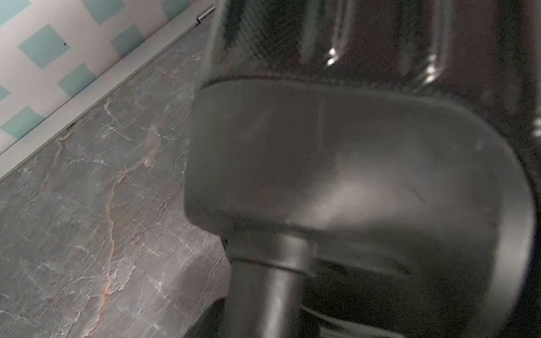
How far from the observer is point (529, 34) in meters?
0.077

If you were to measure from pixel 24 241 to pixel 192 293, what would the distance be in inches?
5.51

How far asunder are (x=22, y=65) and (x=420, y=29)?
31.8cm

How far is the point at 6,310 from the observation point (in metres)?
0.265

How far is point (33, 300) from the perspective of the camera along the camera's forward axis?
0.266 metres

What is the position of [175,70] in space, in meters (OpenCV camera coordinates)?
(-0.086, -0.084, 0.324)

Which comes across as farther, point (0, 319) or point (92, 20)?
point (92, 20)

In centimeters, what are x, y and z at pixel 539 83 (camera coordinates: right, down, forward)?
(5.4, -1.6, 7.4)

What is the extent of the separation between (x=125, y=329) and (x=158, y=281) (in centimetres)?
3.7

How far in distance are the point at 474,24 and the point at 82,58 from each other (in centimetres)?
33.1

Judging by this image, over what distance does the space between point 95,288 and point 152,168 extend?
0.306 ft

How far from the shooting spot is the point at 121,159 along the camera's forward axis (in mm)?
298

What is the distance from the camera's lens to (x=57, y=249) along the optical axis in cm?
27.7

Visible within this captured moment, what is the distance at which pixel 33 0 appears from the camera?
0.863ft

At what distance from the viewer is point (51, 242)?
279 mm

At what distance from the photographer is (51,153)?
0.992 feet

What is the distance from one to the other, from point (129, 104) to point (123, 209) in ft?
0.291

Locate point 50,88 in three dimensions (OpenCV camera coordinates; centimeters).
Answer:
(-19.7, -6.8, 31.6)

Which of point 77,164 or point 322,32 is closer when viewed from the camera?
point 322,32

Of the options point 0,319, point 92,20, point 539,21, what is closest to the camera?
point 539,21

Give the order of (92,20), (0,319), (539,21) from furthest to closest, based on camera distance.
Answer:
1. (92,20)
2. (0,319)
3. (539,21)

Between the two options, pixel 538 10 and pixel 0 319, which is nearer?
pixel 538 10

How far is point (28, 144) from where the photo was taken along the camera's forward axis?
12.16 inches
